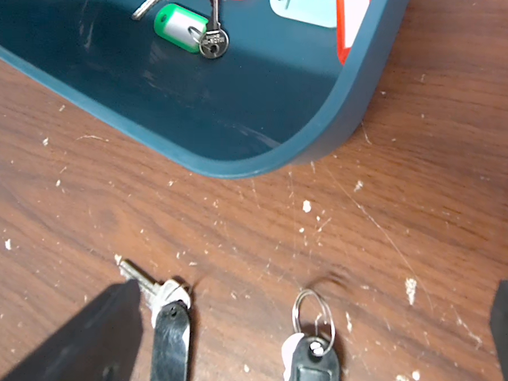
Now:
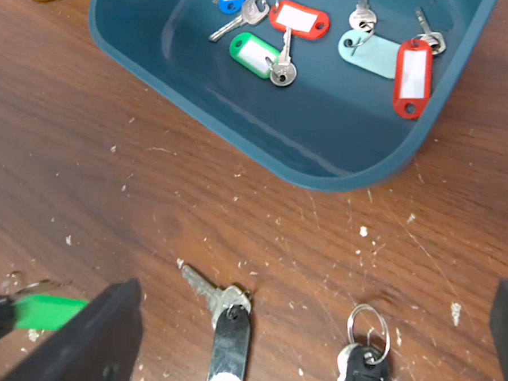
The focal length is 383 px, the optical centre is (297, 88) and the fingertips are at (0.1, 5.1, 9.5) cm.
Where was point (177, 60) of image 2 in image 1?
[98, 49]
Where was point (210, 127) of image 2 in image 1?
[117, 126]
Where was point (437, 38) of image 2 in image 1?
out of view
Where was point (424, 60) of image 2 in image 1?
out of view
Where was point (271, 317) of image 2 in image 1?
[213, 310]
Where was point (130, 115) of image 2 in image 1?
[60, 103]
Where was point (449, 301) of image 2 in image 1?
[404, 277]
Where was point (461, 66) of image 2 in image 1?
out of view
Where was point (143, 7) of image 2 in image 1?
out of view
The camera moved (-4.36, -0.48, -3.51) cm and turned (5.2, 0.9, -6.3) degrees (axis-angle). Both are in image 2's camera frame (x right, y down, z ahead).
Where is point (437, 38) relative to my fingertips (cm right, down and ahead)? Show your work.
Match in image 1: out of view, so can't triangulate
Depth by eye ≈ 24.1 cm
Right of the camera ≈ 8.8 cm
Down from the camera ≈ -2.9 cm
From the fingertips = (right, down, depth) − fingertips = (8.8, -2.9, 24.1) − (0.1, 5.1, 9.5) = (8.7, -8.0, 14.6) cm
Between the fingers? no
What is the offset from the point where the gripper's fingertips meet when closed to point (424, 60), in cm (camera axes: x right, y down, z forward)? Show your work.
Match in image 1: out of view, so can't triangulate
Depth by eye ≈ 24.1 cm
Right of the camera ≈ 8.0 cm
Down from the camera ≈ -1.6 cm
From the fingertips = (right, down, depth) − fingertips = (8.0, -1.6, 24.1) − (0.1, 5.1, 9.5) = (7.9, -6.7, 14.6) cm
Between the fingers? no
